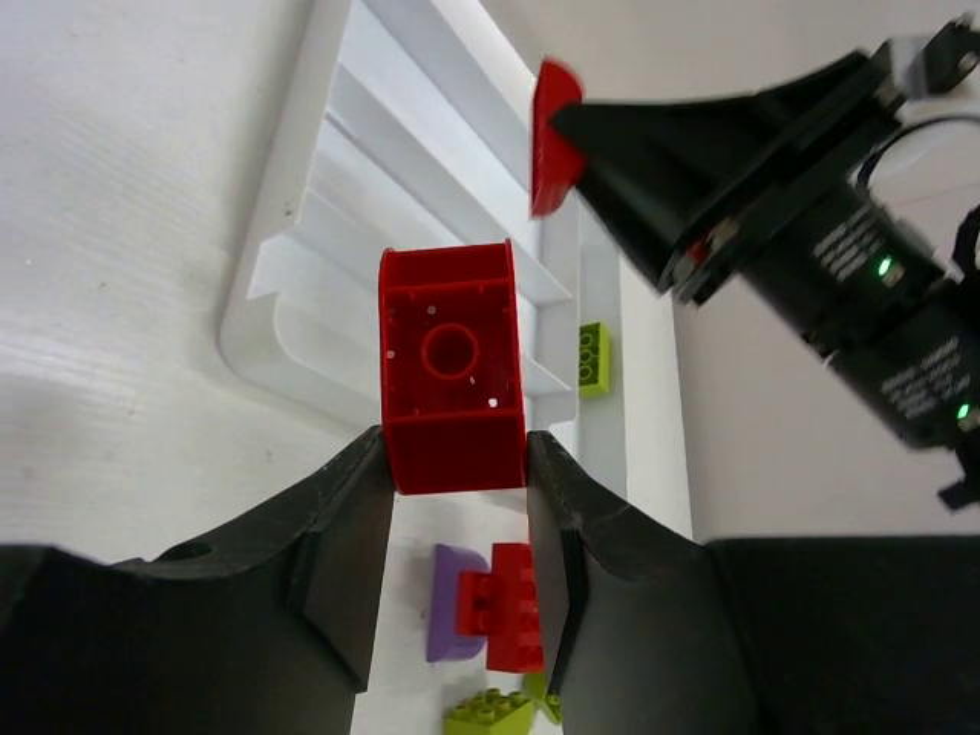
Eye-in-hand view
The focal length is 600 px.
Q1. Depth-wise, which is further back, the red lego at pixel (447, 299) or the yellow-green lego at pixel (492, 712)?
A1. the yellow-green lego

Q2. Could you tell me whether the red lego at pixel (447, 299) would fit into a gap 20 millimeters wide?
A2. nope

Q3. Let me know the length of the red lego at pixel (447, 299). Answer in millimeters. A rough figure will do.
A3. 58 millimeters

